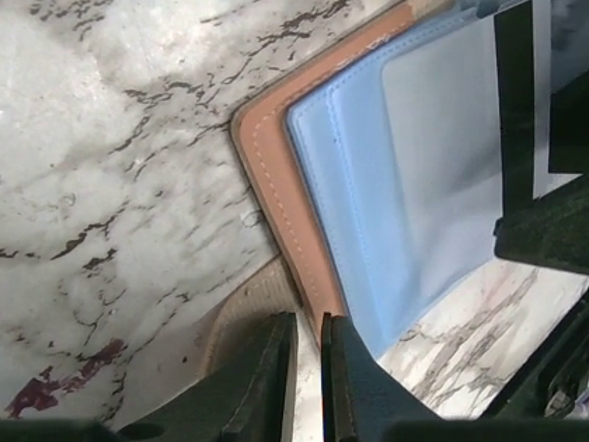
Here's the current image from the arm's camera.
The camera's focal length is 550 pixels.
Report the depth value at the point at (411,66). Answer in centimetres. I'd estimate 14.6 centimetres.
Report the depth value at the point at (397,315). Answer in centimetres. I'd estimate 18.3 centimetres.
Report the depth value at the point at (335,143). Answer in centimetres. I'd estimate 13.8 centimetres.
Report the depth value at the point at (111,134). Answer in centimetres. I'd estimate 10.5 centimetres.
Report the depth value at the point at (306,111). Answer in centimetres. I'd estimate 12.9 centimetres.
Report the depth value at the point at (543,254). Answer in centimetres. I'd estimate 14.2 centimetres.
